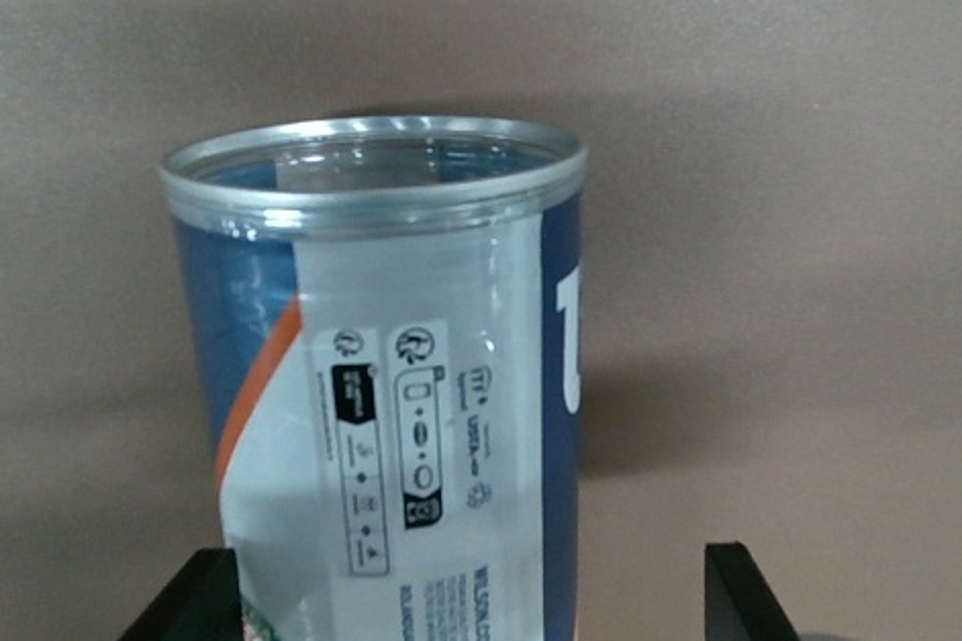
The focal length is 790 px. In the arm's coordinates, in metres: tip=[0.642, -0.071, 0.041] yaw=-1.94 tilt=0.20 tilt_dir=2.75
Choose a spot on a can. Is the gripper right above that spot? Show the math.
Can: pixel (387, 454)
Spot straight below the gripper: (473, 558)
Offset right in the image ≈ -0.011 m
Offset up in the image ≈ 0.041 m
Image right, in the arm's axes = (cos(yaw), sin(yaw)) = (cos(-1.94), sin(-1.94)) = (-0.361, -0.933)
Image up, in the arm's axes = (-sin(yaw), cos(yaw)) = (0.933, -0.361)
Move = offset right * image right + offset up * image up = -0.011 * (-0.361, -0.933) + 0.041 * (0.933, -0.361) = (0.042, -0.005) m
Goal = tip + move = (0.642, -0.071) + (0.042, -0.005) = (0.684, -0.076) m
Length of the move = sqrt(0.042^2 + (-0.005)^2) = 0.042 m
Lined up (within 0.02 m)? 0.042 >= 0.02, so no
